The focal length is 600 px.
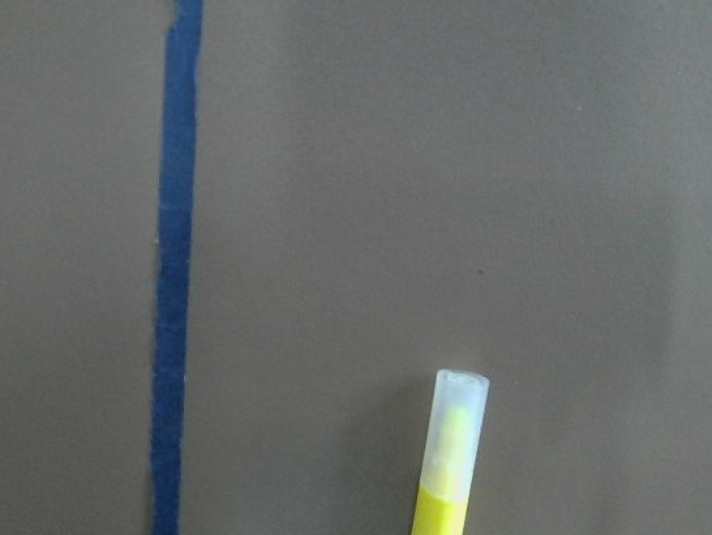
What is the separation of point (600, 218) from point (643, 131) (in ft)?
0.094

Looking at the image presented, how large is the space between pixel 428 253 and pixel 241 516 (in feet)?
0.340

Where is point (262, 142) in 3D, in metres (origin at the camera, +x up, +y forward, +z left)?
(0.037, 0.179, 0.028)

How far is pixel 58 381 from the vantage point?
0.187 metres

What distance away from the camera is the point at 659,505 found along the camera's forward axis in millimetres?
198

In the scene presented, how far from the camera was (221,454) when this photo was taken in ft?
0.629

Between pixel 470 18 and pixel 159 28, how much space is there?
0.295ft

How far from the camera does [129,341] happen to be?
18.6cm

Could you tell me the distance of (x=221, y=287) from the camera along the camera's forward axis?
184 mm

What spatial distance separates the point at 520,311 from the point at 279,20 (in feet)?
0.371

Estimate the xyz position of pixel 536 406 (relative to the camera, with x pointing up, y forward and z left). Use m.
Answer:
(-0.044, 0.192, -0.057)

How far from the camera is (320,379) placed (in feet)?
0.621

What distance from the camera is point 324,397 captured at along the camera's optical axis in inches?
7.48

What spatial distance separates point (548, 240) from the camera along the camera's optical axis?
18.5 cm

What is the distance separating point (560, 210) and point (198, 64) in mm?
116

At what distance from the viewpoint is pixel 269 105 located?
0.177m

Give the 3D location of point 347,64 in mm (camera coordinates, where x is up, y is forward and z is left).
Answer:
(59, 176, 2)

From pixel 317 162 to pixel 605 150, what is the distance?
86 millimetres
